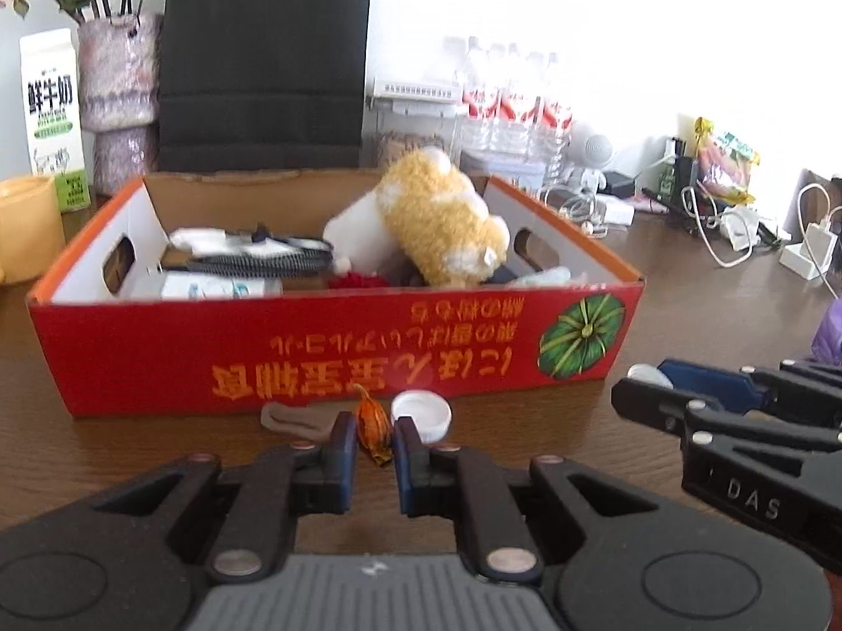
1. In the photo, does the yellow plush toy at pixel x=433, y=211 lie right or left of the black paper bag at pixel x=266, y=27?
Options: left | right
right
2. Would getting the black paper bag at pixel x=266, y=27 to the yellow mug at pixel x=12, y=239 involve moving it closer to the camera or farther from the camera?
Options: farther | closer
closer
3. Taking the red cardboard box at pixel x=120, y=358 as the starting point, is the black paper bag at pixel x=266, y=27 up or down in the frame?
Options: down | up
up
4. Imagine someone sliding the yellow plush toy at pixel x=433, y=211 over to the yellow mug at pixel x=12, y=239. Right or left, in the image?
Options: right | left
left
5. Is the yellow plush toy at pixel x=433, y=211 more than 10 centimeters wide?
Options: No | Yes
No
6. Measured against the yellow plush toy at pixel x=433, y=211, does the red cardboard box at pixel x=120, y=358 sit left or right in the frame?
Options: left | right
left
